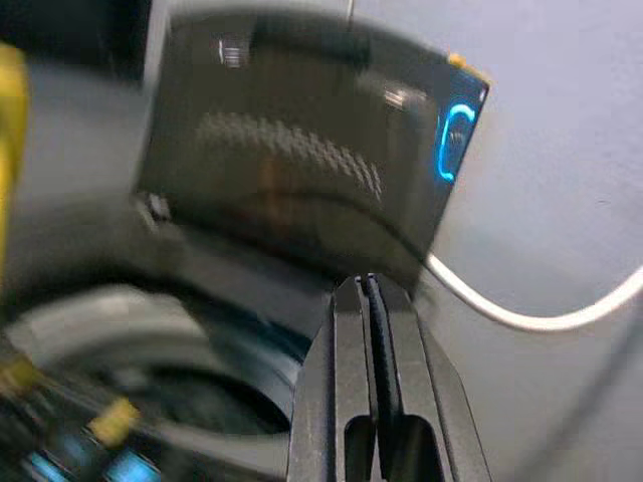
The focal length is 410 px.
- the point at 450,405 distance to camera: 0.070 metres
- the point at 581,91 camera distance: 0.525 metres
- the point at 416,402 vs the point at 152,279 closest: The point at 416,402
